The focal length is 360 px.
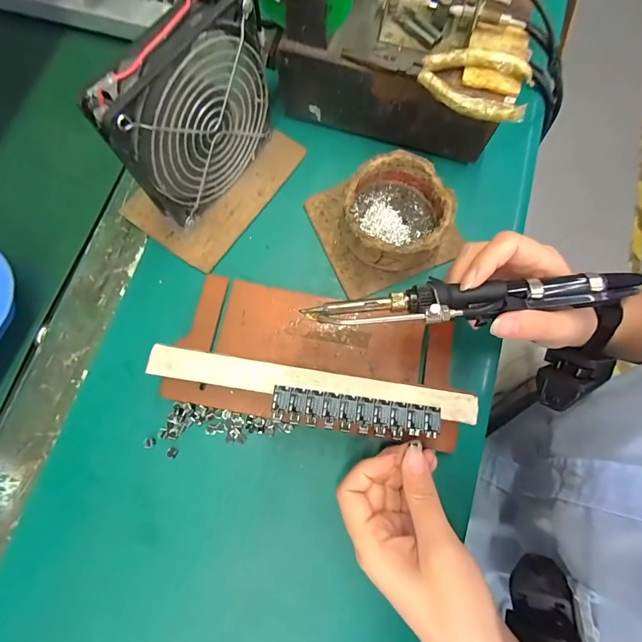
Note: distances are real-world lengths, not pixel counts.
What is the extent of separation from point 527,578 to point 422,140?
333mm

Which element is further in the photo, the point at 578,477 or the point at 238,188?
the point at 238,188

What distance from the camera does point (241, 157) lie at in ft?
0.993

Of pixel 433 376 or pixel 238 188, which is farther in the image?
pixel 238 188

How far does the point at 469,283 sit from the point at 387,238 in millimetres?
95

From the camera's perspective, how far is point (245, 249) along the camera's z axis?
12.00 inches

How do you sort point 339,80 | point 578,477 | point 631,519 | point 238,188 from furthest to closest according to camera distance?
1. point 238,188
2. point 339,80
3. point 578,477
4. point 631,519

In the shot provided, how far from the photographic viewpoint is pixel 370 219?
0.997 ft

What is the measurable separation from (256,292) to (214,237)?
61mm

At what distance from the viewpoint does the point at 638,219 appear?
1.173 metres

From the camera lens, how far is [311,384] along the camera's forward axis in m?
0.242

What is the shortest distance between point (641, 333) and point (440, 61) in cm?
26.9

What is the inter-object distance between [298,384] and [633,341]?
11.33 inches

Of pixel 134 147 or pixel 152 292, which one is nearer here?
pixel 134 147

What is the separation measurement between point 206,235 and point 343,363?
15.5 centimetres

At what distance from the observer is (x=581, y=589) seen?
0.205 m

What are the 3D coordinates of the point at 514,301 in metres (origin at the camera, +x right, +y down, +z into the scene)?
(0.119, -0.012, 0.225)

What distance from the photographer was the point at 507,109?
0.826 feet

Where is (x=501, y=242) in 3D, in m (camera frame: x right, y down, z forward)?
(0.109, -0.047, 0.220)

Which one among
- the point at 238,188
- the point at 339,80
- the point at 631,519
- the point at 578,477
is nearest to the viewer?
the point at 631,519

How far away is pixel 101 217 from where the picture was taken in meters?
0.313

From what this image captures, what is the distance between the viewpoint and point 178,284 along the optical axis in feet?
0.981

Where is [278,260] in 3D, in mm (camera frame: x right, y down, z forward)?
(-36, -51, 308)
